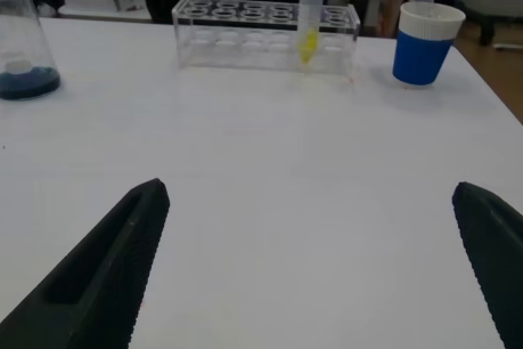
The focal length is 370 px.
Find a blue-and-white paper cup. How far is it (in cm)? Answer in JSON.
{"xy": [431, 22], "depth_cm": 43.0}
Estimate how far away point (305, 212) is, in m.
0.311
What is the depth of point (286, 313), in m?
0.240
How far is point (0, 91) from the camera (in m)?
0.414
